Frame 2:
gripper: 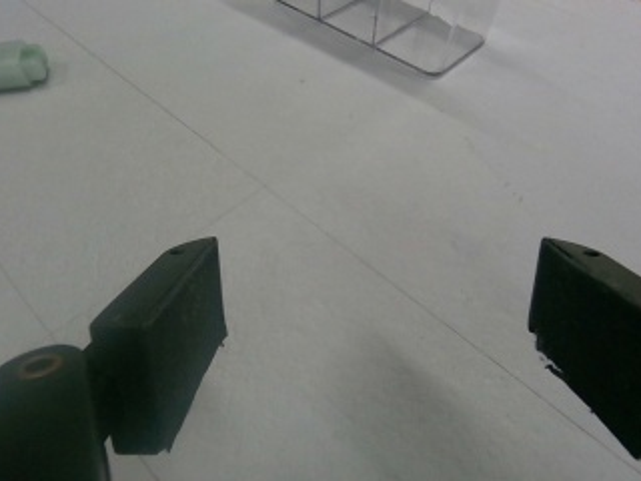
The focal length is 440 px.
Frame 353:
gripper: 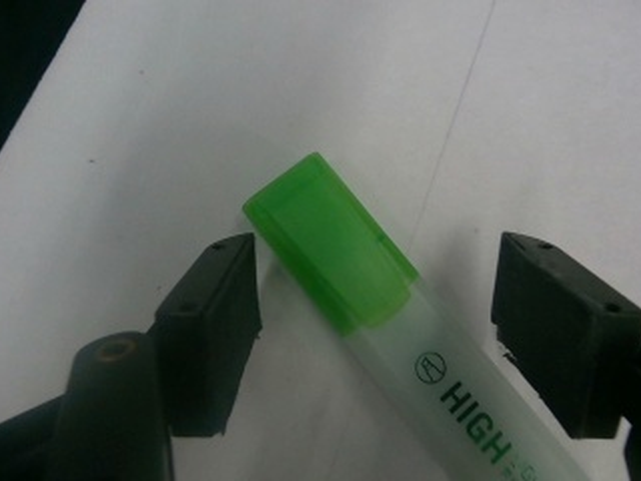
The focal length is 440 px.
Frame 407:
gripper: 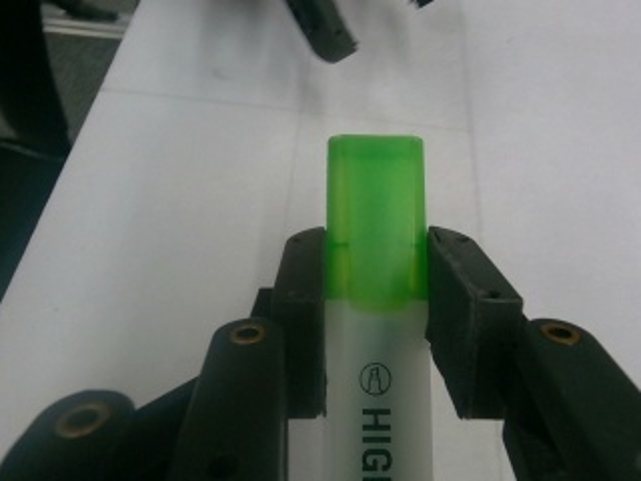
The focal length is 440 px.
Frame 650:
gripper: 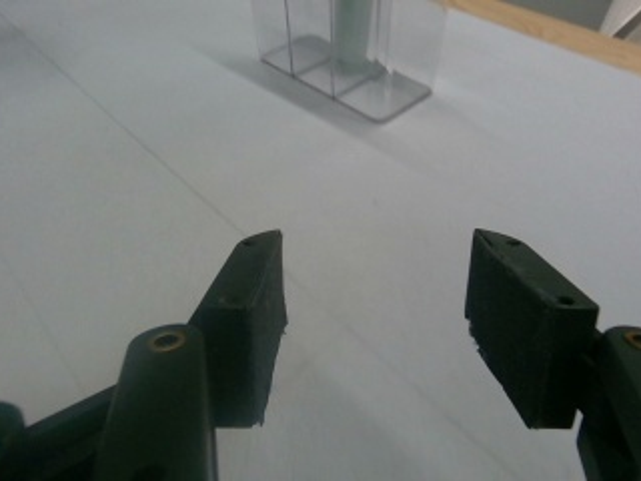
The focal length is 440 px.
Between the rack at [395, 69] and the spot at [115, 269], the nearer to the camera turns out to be the spot at [115, 269].
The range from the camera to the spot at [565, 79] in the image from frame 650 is 308 millimeters.
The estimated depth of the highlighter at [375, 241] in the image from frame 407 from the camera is 95 millimeters.
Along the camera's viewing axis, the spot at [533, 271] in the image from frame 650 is 79 millimeters out.
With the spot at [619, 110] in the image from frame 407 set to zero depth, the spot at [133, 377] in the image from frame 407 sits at -75 millimeters.
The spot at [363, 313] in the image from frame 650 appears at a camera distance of 190 millimeters.
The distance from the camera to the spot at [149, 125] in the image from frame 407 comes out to 226 millimeters.
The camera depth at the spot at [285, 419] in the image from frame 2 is 131 millimeters.
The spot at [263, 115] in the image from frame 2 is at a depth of 215 millimeters.
